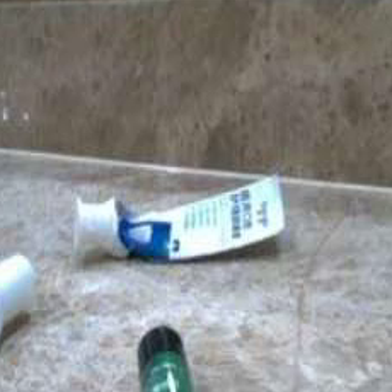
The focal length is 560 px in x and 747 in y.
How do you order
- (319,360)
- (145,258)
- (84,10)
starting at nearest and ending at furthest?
1. (319,360)
2. (145,258)
3. (84,10)

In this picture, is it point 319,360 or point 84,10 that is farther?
point 84,10

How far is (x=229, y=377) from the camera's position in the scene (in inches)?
11.35

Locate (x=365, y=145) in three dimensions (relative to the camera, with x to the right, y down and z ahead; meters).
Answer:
(0.146, -0.032, 0.466)

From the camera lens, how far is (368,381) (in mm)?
273

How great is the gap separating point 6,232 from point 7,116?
0.672ft

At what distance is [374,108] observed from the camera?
456 mm

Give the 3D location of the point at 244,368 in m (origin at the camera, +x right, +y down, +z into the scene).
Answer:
(0.026, 0.070, 0.292)

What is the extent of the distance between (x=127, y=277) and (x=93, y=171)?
20.5 cm

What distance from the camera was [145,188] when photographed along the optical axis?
52.9 cm

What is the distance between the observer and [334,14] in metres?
0.456

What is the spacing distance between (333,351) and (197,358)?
0.247 feet

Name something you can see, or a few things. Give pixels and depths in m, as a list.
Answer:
- flattened white-and-blue tube [186,225]: 0.415 m

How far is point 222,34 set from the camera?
50.6 centimetres

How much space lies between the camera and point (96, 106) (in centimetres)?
58.7

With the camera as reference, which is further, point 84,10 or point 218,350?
point 84,10

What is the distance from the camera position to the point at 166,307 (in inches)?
13.75

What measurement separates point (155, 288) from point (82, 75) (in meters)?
0.271
